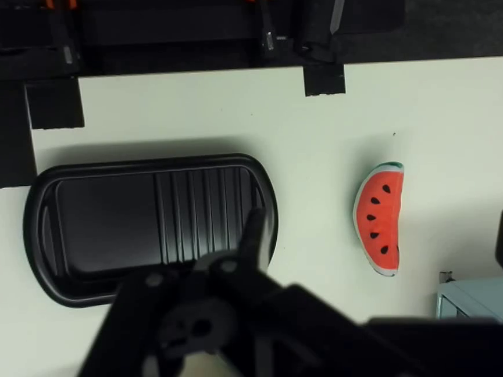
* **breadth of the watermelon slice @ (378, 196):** 5.1 cm
